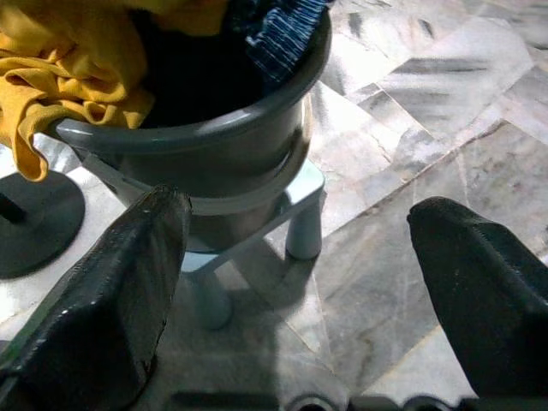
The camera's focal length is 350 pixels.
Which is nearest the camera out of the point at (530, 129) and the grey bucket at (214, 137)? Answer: The grey bucket at (214, 137).
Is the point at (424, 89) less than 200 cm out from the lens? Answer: Yes.
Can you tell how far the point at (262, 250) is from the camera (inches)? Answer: Roughly 30.5 in.
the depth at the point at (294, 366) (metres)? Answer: Roughly 0.655 m.
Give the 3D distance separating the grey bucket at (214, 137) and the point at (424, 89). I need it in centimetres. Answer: Roughly 95.0 cm.
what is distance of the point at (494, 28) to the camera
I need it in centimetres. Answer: Roughly 114.5 cm.
